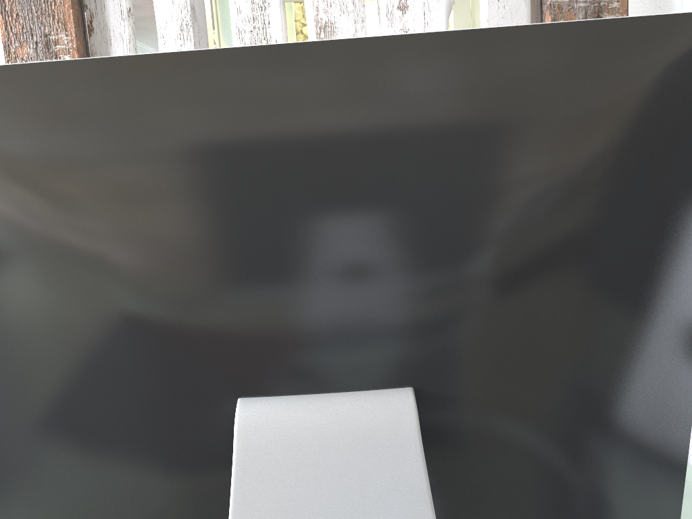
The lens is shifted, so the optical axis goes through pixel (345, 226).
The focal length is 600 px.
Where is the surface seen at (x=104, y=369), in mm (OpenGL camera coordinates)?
(-145, -86, -360)

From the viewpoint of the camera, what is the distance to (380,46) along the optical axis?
0.32 metres

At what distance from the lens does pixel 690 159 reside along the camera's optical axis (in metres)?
0.34

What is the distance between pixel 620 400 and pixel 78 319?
34 centimetres

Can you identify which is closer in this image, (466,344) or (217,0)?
(466,344)

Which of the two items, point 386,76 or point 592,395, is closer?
point 386,76

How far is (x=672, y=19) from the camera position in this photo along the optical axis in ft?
1.04

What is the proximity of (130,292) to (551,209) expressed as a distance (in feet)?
0.79

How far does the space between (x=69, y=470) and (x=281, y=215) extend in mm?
226

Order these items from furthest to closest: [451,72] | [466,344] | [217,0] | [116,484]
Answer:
[217,0]
[116,484]
[466,344]
[451,72]

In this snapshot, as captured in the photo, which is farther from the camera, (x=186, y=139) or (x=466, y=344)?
(x=466, y=344)

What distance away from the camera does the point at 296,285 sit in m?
0.34

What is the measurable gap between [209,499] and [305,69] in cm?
28

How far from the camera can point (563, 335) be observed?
355mm

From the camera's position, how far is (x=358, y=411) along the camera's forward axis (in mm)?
350

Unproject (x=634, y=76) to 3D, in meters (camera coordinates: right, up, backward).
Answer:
(0.15, 0.08, -0.32)

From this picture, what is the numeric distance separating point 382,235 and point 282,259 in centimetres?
6

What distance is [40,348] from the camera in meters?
0.36

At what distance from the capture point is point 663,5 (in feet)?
4.50

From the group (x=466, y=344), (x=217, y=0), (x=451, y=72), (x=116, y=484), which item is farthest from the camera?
(x=217, y=0)

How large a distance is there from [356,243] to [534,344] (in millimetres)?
123

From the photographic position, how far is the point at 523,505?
0.39 meters

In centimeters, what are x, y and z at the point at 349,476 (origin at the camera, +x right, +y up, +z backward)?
(0, -14, -34)
